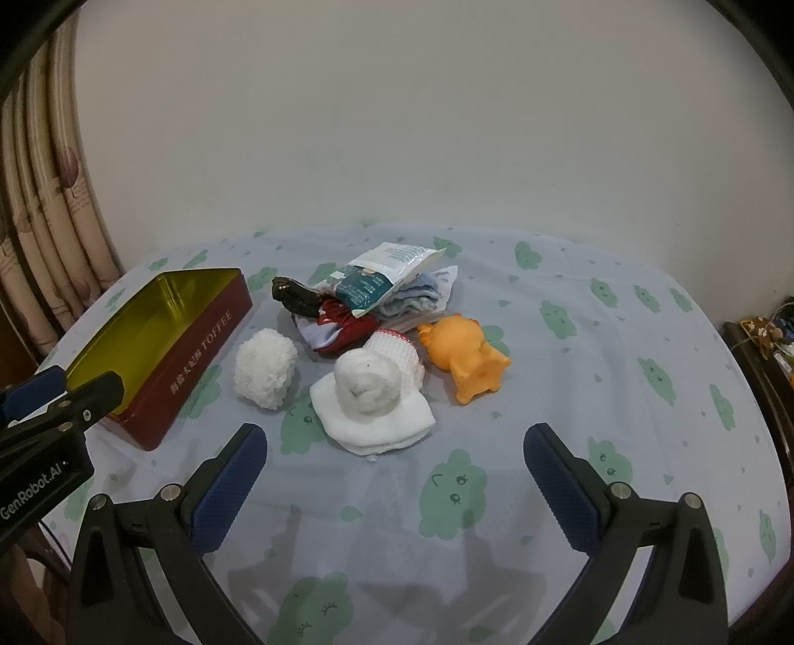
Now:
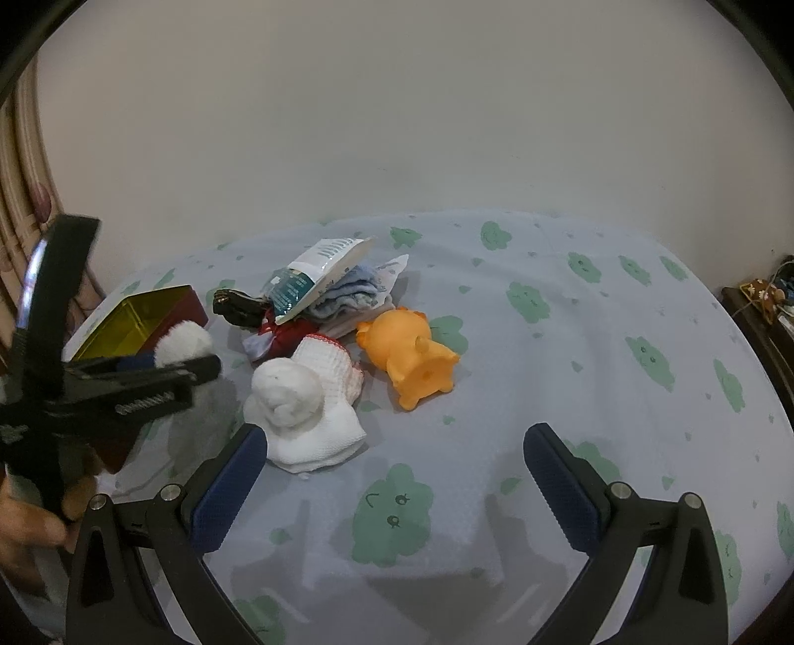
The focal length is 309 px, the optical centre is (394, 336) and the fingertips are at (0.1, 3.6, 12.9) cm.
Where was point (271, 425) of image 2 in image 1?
[345, 410]
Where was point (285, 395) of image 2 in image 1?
[375, 382]
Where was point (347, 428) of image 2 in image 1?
[419, 416]
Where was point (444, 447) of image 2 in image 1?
[494, 437]
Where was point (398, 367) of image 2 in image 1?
[461, 366]
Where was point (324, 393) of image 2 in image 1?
[401, 383]
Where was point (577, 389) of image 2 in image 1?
[598, 398]
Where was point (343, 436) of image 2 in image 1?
[415, 422]
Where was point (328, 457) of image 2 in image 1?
[398, 441]
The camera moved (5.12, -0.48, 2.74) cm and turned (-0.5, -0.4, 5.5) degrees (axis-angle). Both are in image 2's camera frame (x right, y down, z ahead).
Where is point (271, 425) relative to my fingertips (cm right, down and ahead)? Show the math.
In image 1: (345, 410)
Lens distortion: too large to triangulate
Depth ≈ 18.1 cm
Right of the camera ≈ -7.9 cm
Down from the camera ≈ 5.7 cm
Offset = (right, down, depth) − fingertips = (-7.9, 5.7, 18.1) − (0.1, 3.6, 12.9) = (-8.0, 2.1, 5.2) cm
Is that point where the fingertips would close? no
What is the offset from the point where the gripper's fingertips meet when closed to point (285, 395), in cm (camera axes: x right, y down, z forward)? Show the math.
In image 1: (375, 382)
Lens distortion: small
Without the rotation = (375, 382) rotated by (0.5, 0.4, -5.5) degrees = (382, 381)
Parallax in x = 382 − 285 = 97 px
Pixels from centre = 382 − 394 = -12 px
Depth = (focal length × move right − pixels from centre × move ahead) / parallax = (309 × 5.12 − (-12) × 2.74) / 97 = (1582.08 − (-32.88)) / 97 = 1614.96 / 97 = 16.6 cm
Right of the camera ≈ -6.2 cm
Down from the camera ≈ 3.4 cm
Offset = (right, down, depth) − fingertips = (-6.2, 3.4, 16.6) − (0.1, 3.6, 12.9) = (-6.3, -0.2, 3.7) cm
Is that point where the fingertips would close? no
